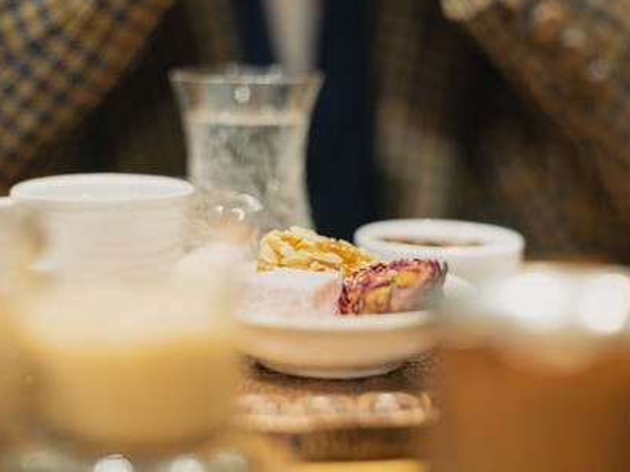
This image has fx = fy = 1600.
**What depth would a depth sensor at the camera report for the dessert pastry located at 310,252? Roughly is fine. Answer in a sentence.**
Its depth is about 65 cm.

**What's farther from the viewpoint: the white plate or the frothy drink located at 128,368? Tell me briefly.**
the white plate

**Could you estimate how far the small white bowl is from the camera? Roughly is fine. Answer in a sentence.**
The depth is 74 cm.

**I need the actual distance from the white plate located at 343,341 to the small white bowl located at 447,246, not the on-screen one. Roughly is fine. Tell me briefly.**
Just about 16 cm.

